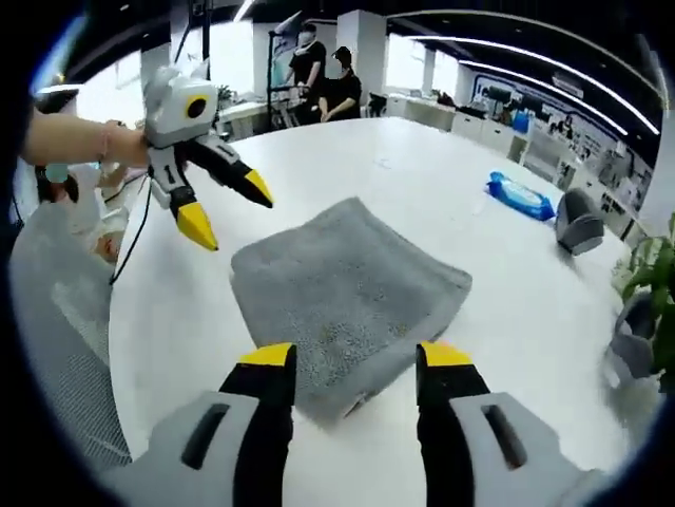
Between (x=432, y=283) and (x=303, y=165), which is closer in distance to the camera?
(x=432, y=283)

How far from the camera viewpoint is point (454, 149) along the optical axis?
65.3 cm

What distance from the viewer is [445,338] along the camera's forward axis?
7.14 inches

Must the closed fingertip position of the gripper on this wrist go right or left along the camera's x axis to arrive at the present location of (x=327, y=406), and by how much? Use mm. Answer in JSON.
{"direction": "left", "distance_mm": 28}

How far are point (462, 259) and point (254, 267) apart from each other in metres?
0.251

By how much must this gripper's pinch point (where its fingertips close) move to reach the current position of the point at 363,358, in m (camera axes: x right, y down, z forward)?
(-0.001, 0.033, 0.032)

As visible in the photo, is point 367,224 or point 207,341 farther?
point 367,224

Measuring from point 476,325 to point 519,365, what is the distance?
6.9 centimetres

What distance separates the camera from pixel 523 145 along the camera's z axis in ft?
5.851

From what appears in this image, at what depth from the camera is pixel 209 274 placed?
0.738 feet

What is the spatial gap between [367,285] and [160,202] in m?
0.219

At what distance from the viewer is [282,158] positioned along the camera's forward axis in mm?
499

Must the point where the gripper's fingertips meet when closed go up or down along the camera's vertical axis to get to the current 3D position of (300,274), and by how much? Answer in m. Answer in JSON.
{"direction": "up", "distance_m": 0.027}

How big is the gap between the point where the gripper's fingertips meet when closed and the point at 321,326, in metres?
0.064

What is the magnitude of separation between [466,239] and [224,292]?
0.320 m

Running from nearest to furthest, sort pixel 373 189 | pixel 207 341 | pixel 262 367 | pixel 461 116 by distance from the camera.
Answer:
pixel 262 367, pixel 207 341, pixel 373 189, pixel 461 116

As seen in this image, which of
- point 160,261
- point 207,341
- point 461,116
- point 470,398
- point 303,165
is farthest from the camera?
point 461,116

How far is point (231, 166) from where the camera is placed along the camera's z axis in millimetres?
203

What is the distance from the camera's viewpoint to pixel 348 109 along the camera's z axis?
76.34 inches

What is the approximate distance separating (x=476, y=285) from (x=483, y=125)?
263.3 cm

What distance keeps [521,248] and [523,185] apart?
37.1 centimetres

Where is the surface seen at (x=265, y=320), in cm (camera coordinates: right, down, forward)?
(-7.7, 6.7, 18.4)

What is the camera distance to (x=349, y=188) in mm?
383

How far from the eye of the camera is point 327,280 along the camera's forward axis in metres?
0.219

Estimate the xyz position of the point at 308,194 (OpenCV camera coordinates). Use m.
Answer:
(-0.069, -0.086, 0.361)

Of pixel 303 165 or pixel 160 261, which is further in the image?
pixel 303 165

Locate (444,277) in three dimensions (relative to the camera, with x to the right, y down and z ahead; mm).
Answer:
(100, 32, 218)
